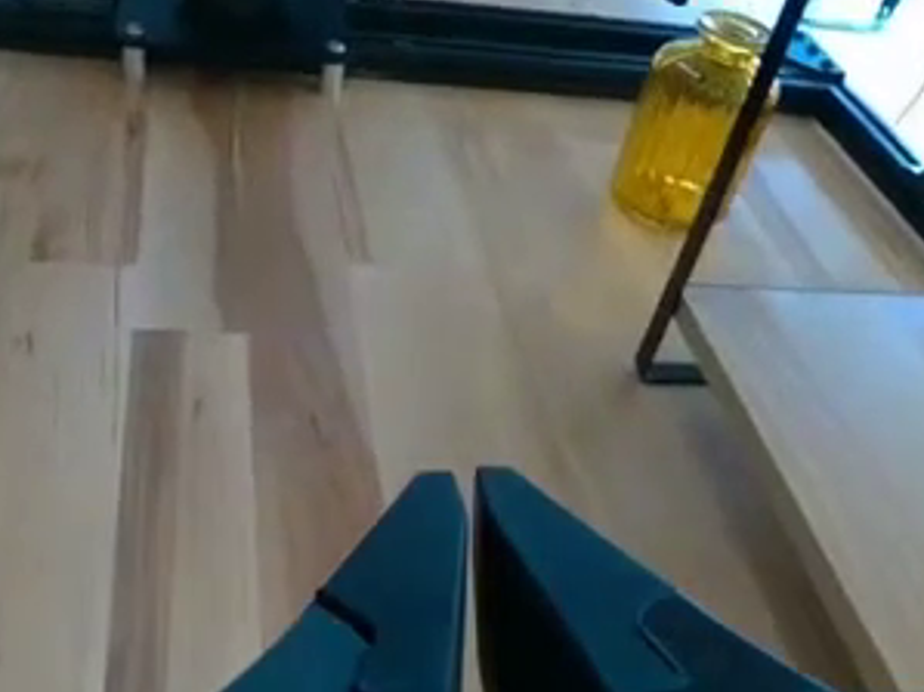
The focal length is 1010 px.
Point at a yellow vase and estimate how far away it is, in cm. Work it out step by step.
Location: (706, 66)
Endpoints: (640, 220), (727, 12)
Size in pixels = √((727 − 640)² + (220 − 12)²) = 225 px
Actual size ≈ 10.5 cm
Depth = focal length × actual size ÷ size in pixels = 1010 × 10.5 ÷ 225 = 47.1 cm
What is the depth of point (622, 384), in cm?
40.8
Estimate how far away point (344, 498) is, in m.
0.340
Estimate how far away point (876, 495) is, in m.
0.317
